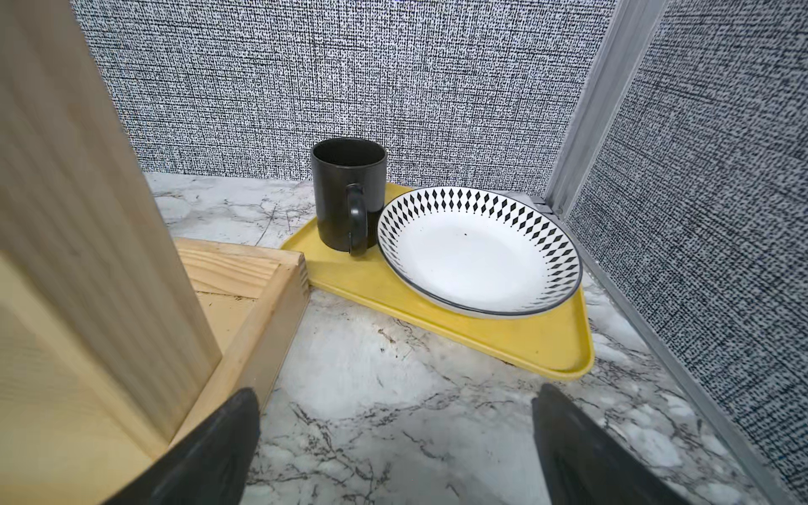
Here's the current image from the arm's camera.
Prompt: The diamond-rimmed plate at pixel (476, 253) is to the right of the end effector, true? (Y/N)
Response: Y.

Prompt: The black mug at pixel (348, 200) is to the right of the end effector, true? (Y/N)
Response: N.

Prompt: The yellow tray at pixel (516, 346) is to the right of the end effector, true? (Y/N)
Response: Y.

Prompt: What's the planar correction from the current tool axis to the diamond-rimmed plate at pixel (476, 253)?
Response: Right 8.9 centimetres, down 5.9 centimetres.

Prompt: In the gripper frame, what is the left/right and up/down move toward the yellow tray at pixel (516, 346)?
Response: Right 9.8 centimetres, down 8.3 centimetres.

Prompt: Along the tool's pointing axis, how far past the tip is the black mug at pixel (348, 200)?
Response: 17.4 centimetres.

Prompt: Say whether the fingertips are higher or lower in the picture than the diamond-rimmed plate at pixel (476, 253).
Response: Lower.

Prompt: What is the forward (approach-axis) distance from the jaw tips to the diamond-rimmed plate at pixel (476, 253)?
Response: 21.4 centimetres.

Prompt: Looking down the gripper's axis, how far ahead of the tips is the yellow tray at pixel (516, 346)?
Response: 11.0 centimetres.

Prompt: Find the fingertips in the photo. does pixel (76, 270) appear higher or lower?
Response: Higher.

